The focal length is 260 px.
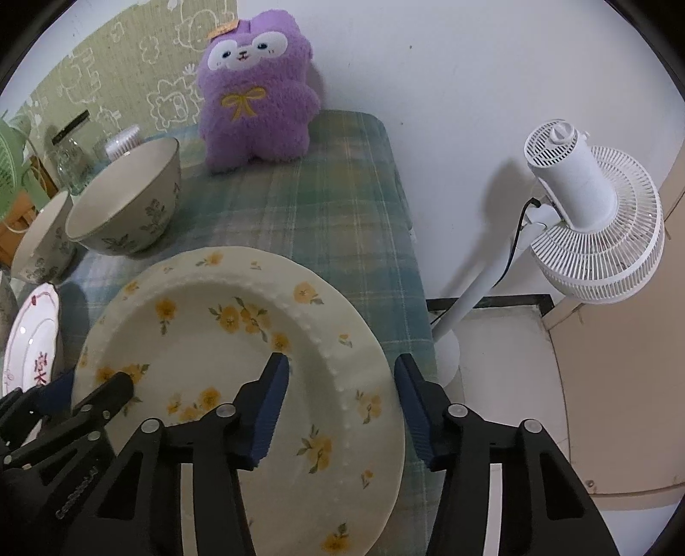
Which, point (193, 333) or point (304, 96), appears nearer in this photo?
point (193, 333)

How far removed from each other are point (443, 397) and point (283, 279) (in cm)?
9.6

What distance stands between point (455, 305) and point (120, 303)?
604 mm

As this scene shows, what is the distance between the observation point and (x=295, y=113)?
0.214 metres

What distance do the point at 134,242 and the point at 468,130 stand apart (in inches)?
18.70

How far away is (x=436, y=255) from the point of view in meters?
0.645

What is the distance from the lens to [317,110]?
9.25 inches

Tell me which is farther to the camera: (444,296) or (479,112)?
(444,296)

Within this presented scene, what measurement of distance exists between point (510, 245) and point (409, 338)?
0.339 m

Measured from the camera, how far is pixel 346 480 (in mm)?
89

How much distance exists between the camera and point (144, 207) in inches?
5.46

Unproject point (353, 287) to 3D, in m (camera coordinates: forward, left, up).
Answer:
(0.171, -0.008, 0.004)

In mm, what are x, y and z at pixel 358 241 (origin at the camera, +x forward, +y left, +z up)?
(190, -13, 38)

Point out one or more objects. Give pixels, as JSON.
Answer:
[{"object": "white floor fan", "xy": [590, 223]}]

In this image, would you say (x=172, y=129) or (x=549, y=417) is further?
(x=549, y=417)

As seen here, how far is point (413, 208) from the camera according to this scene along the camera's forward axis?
1.660ft

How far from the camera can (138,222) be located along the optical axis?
14.3 centimetres

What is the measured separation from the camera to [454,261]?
2.195ft
